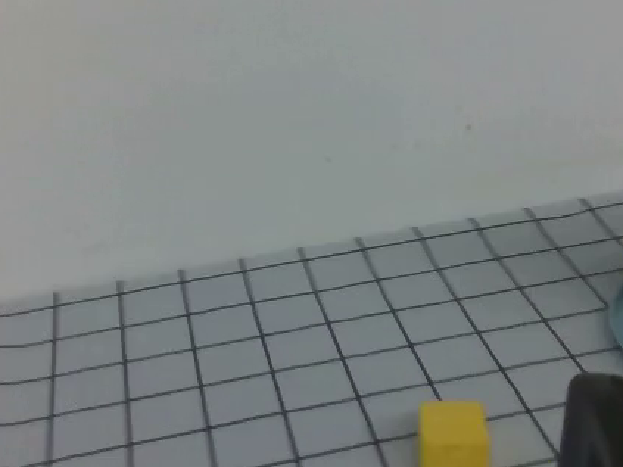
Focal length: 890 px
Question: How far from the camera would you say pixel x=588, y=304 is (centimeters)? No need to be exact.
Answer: 71 centimeters from the camera.

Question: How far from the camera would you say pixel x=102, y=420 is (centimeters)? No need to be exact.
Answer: 63 centimeters from the camera.

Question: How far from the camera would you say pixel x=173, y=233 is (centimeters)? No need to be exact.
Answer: 75 centimeters from the camera.

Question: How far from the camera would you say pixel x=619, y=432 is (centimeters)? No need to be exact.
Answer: 10 centimeters from the camera.

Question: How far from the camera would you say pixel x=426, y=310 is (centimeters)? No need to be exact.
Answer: 72 centimeters from the camera.

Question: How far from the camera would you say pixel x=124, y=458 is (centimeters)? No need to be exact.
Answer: 59 centimeters from the camera.

